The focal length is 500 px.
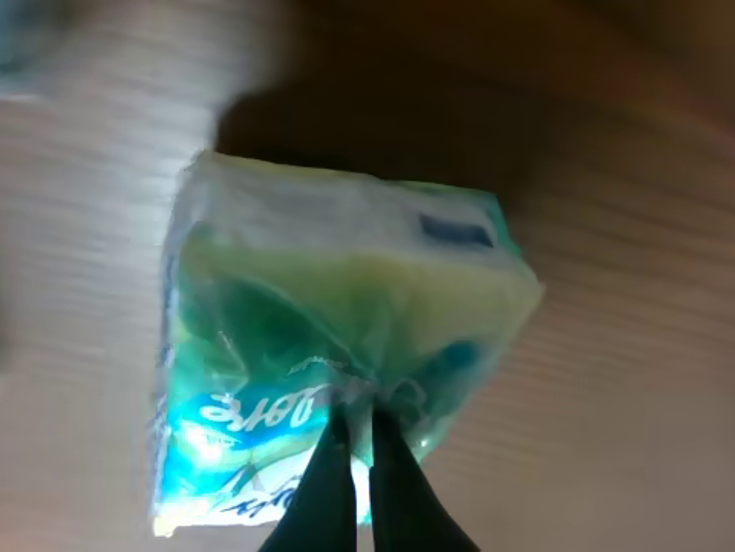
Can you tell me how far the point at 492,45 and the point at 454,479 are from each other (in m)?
0.113

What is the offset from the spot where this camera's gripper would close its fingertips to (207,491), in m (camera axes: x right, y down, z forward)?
(-0.027, 0.007, 0.000)

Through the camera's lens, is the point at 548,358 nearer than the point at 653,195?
No

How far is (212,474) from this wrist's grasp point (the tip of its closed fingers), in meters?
0.026

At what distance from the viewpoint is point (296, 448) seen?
9.4cm

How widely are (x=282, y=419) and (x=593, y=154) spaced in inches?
2.80

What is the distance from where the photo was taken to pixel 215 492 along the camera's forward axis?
96mm

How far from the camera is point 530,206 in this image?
90 mm

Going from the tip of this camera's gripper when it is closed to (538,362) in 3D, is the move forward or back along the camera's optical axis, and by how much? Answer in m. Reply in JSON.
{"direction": "forward", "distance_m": 0.019}

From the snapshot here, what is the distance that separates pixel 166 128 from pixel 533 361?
0.089m

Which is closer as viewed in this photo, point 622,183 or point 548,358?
point 622,183

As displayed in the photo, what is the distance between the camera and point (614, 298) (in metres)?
0.103

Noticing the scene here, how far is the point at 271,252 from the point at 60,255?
48 millimetres

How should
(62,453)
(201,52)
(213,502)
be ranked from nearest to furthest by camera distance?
(201,52)
(213,502)
(62,453)

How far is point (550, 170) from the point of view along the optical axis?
0.283 ft

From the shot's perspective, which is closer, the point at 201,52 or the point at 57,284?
the point at 201,52

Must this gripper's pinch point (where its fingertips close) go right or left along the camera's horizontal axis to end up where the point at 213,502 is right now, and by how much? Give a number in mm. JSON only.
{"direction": "left", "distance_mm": 26}

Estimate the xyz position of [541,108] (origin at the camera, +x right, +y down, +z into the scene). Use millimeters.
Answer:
(28, -27, 80)

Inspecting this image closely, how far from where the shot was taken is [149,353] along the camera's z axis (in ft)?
0.358

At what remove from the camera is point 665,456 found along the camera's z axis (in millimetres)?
136

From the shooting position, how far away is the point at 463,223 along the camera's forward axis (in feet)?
0.285

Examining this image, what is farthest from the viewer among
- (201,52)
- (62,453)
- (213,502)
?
(62,453)

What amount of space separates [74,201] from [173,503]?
0.060 meters

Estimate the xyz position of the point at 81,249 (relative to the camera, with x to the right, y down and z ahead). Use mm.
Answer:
(-55, -5, 93)

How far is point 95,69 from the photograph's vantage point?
7.4 cm

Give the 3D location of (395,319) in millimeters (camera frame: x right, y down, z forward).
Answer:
(5, 7, 84)
